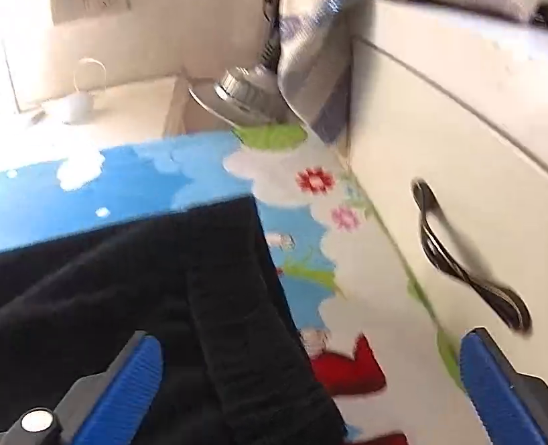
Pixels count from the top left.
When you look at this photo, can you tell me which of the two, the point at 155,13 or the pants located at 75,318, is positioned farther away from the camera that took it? the point at 155,13
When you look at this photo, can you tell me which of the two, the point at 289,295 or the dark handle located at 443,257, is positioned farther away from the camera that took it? the point at 289,295
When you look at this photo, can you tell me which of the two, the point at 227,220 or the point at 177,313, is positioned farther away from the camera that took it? the point at 227,220
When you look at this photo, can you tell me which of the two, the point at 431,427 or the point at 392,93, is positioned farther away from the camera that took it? the point at 392,93
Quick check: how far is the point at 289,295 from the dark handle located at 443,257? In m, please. approximately 0.111 m
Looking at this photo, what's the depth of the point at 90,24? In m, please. approximately 0.715 m
